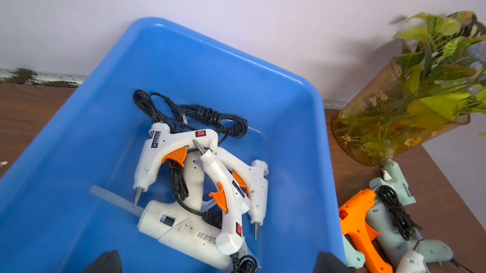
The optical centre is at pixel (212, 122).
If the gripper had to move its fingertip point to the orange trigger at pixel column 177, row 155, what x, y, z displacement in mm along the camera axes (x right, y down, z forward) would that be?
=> (-50, -29, 190)
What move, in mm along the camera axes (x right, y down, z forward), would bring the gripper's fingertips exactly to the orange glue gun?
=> (244, 61, 260)
